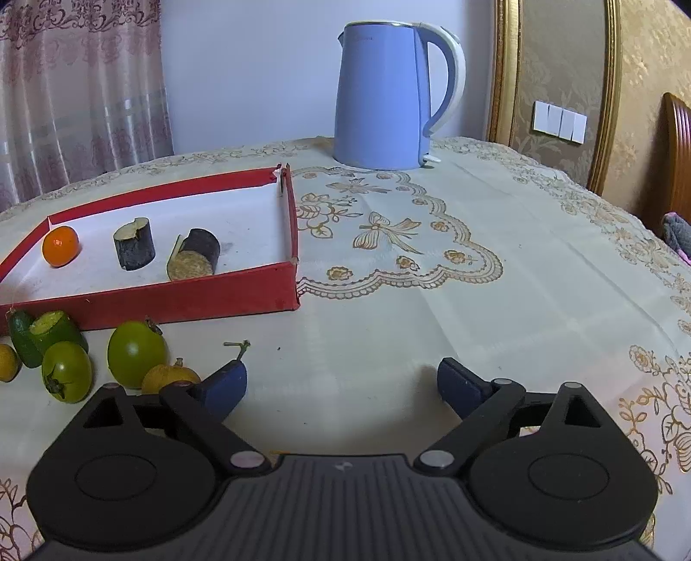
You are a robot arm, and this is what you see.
At what distance from the camera does pixel (x=443, y=386) appear in cm? Roughly is fine. Approx. 14 centimeters.
At what distance from the camera does pixel (x=125, y=248) appear in cm? Roughly is fine. Approx. 22 centimeters.
At what distance from the camera does pixel (x=162, y=138) appear in cm? Roughly is fine. Approx. 113 centimeters.
At what distance from the camera does pixel (x=223, y=370) appear in cm? Roughly is fine. Approx. 11 centimeters.
At what distance from the camera does pixel (x=467, y=55) appear in cm? Roughly is fine. Approx. 75 centimeters.
